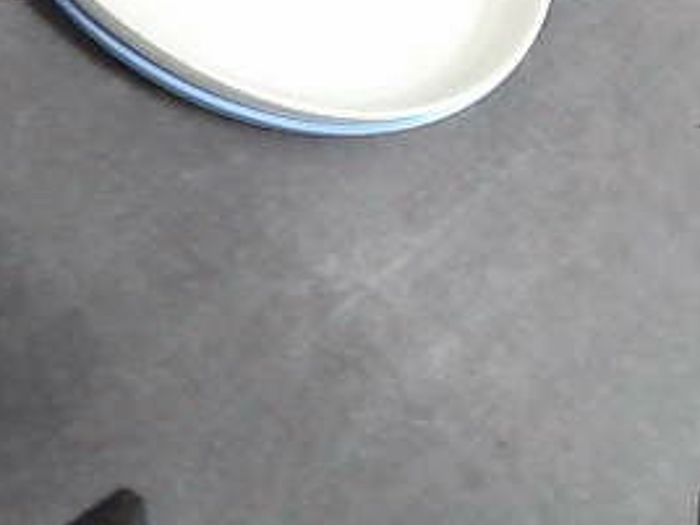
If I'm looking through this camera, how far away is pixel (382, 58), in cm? 39.4 cm
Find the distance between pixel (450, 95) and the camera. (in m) 0.382 m
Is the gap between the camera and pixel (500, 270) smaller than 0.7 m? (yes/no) yes
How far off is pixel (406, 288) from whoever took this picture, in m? 0.378 m
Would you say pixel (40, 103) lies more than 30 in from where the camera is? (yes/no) no
